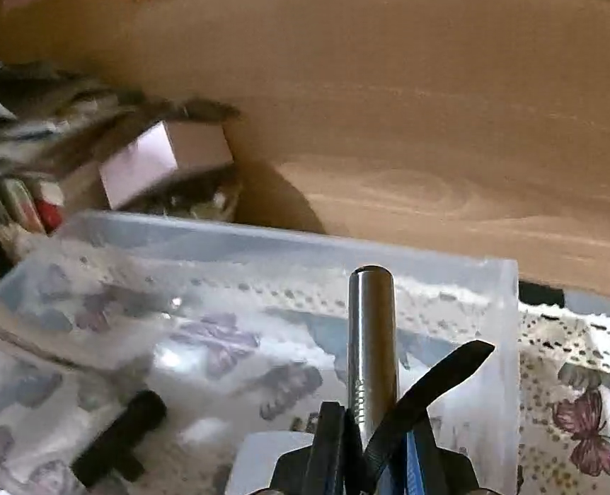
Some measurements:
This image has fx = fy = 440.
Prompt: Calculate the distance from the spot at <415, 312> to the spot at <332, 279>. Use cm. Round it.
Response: 5

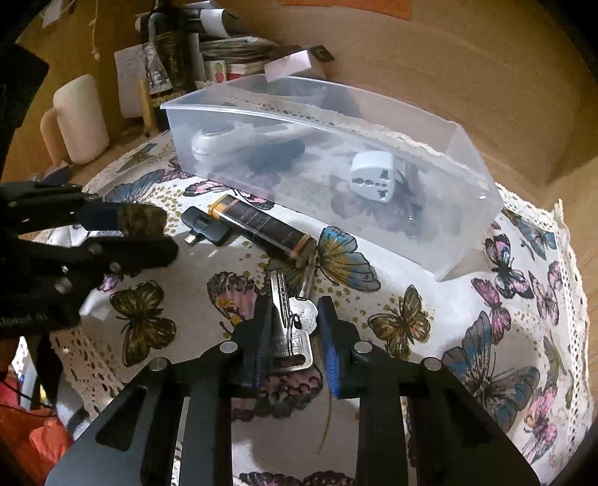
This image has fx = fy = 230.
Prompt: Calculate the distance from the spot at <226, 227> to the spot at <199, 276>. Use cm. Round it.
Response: 4

